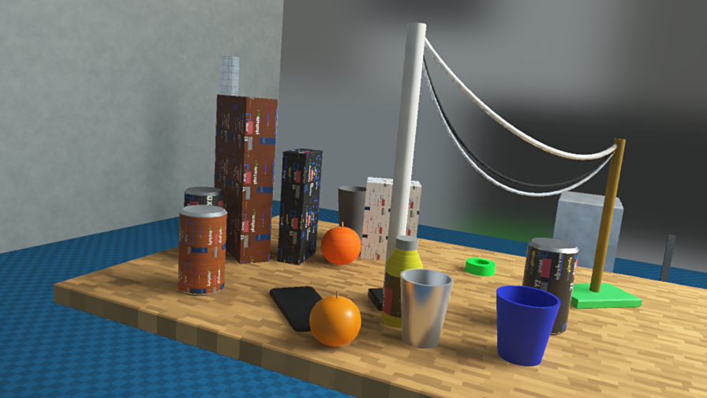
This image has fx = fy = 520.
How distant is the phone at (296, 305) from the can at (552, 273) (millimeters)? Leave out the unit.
349
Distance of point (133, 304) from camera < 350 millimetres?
nope
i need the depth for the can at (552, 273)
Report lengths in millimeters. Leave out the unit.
696
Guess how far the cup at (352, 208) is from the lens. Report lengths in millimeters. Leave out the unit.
1070
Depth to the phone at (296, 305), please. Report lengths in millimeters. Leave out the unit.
728
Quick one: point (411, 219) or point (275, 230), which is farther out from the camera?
point (275, 230)
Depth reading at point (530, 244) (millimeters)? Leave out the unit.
719
